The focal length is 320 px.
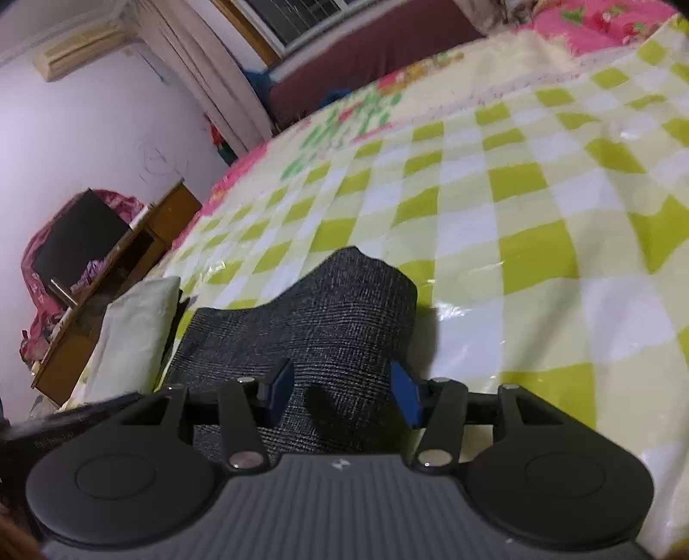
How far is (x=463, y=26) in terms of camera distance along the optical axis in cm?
129.4

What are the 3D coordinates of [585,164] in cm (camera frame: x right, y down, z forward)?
(22.1, -11.3, 21.1)

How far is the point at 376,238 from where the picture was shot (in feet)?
1.062

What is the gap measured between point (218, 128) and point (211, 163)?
0.297m

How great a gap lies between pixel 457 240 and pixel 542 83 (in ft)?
1.268

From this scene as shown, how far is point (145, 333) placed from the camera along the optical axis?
1.349 ft

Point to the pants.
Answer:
(336, 310)

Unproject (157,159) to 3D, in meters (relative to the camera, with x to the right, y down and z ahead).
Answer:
(-1.338, -0.961, 1.949)

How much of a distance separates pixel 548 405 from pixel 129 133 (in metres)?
2.589

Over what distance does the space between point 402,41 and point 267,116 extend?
1.128m

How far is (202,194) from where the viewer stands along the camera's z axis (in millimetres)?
2240

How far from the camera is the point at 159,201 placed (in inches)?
58.57

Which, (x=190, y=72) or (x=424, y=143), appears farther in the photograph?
(x=190, y=72)

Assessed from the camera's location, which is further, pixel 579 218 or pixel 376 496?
pixel 579 218

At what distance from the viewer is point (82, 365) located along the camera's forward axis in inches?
42.38

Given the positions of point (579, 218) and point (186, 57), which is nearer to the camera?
point (579, 218)

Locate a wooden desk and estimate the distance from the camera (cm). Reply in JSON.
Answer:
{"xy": [108, 276], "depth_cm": 129.2}

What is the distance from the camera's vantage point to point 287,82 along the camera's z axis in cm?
194.8

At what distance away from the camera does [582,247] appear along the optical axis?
167 mm
